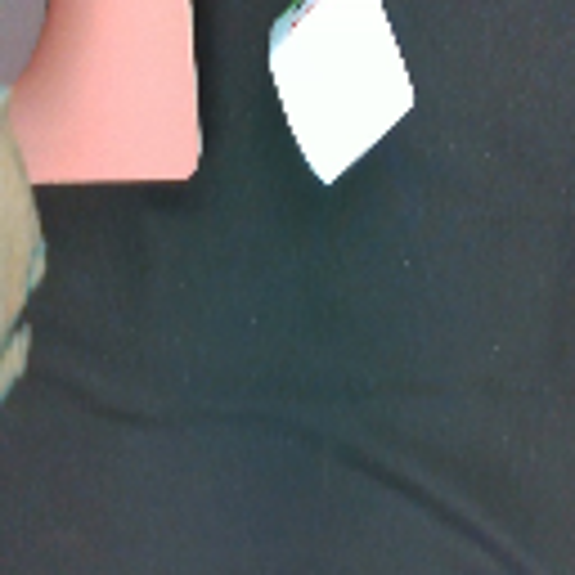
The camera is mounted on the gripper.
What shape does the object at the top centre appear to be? A tilted four-sided diamond
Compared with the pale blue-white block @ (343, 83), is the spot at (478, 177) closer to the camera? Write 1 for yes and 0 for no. 0
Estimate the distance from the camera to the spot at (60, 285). It's 30.8 cm away.
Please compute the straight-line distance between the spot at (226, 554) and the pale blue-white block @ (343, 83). Looks like 25.2 cm.
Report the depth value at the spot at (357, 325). Maybe 32.2 cm.
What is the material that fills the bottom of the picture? Dark, wrinkled cloth
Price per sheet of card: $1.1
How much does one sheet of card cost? One sheet of card costs $1.1.
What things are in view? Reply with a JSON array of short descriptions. ["pink flat object with a rounded corner", "white four-sided object", "tan object with teal edges", "grey rounded object", "dark cloth"]
